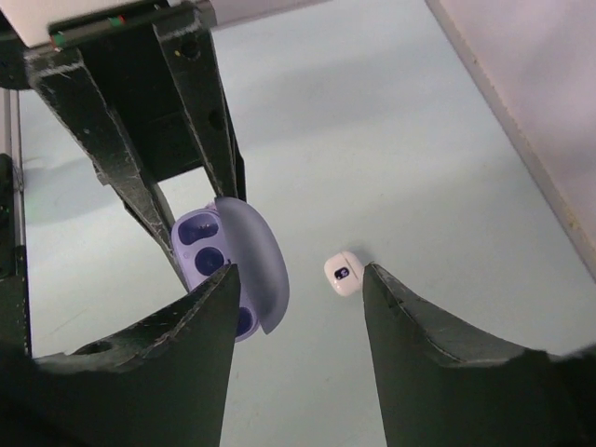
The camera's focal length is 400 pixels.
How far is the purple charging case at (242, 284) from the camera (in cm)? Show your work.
Actual span ~ 6.4 cm
Edge pixels: (204, 208), (267, 332)
Apparent span = sqrt((267 - 204)**2 + (332 - 208)**2) = 139 px
Depth = focal length * actual span / apparent span = 400 * 6.4 / 139 = 18.4 cm
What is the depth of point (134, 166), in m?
0.180
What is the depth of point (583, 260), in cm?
51.7
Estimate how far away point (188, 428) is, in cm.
8.2
